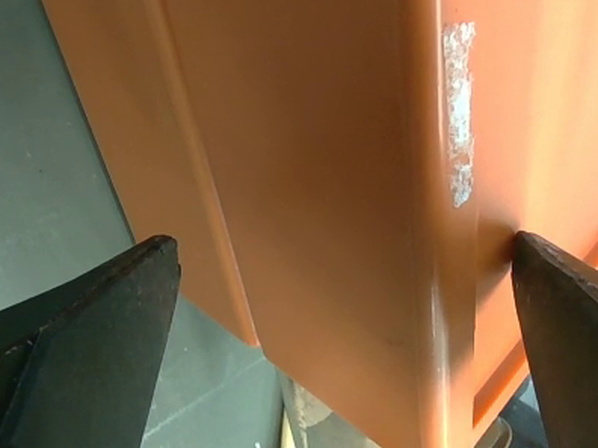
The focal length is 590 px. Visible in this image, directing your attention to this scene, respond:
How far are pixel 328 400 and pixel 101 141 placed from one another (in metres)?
0.113

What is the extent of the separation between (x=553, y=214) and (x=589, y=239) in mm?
47

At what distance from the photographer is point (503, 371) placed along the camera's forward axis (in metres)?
0.161

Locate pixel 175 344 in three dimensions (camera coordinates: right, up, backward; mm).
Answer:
(-56, -55, -281)

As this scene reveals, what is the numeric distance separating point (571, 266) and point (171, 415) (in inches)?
9.14

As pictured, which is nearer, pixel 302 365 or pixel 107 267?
pixel 107 267

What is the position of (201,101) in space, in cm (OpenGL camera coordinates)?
(-2.3, 2.9, -13.7)

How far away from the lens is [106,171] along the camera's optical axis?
0.724 feet

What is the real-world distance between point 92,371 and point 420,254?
6.0 centimetres

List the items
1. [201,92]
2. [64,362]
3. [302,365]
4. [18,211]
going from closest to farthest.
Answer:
[64,362]
[201,92]
[302,365]
[18,211]

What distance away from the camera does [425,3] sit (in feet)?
0.258

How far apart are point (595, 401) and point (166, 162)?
12.1cm

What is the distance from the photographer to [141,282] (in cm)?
12.7

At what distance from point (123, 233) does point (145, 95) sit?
0.094 meters

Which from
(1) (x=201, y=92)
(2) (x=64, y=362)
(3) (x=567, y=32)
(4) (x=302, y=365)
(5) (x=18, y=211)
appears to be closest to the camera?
(2) (x=64, y=362)

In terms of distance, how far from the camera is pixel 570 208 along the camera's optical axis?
0.156 meters

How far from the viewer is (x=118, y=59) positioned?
0.514 ft

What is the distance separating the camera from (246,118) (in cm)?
12.5

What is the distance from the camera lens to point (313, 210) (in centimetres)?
12.4

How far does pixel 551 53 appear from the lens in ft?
0.370

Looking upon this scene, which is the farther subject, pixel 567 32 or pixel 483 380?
pixel 483 380

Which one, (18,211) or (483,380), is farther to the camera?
(18,211)

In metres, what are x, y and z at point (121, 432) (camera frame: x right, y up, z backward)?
(-0.034, -0.040, -0.119)
